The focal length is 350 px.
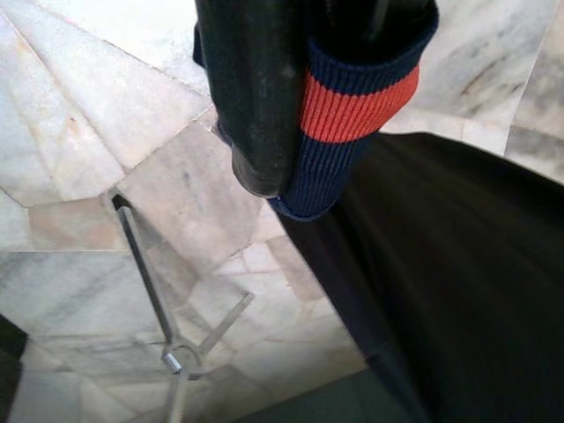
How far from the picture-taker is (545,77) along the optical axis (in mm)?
789

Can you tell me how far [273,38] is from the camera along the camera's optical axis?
63 millimetres

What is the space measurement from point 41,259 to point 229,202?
47.5 centimetres

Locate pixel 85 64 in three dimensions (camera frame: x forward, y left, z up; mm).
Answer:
(646, 361, 280)

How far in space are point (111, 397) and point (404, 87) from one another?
136.1cm

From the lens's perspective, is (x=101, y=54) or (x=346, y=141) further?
(x=101, y=54)

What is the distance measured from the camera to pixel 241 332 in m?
1.06

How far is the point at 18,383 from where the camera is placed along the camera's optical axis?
33.41 inches

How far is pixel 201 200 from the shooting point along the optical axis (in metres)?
0.82

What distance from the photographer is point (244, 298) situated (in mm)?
955

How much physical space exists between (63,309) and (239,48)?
1069 millimetres

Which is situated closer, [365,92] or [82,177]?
[365,92]

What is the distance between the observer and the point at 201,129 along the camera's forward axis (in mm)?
734

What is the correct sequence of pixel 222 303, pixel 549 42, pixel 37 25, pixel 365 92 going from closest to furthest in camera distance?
1. pixel 365 92
2. pixel 37 25
3. pixel 549 42
4. pixel 222 303

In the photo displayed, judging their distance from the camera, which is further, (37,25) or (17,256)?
(17,256)

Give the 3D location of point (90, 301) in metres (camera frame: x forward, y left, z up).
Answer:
(0.925, 0.506, -0.225)

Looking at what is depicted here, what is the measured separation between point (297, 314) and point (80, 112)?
2.494 feet

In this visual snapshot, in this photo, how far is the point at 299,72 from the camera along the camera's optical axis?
62 mm

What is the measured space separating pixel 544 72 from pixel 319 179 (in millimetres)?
970

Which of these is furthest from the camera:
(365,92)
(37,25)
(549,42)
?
(549,42)

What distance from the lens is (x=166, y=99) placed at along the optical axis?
694 mm

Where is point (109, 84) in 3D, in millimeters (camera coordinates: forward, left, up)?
(667, 328, 252)

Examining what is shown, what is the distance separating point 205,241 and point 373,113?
85.1 cm
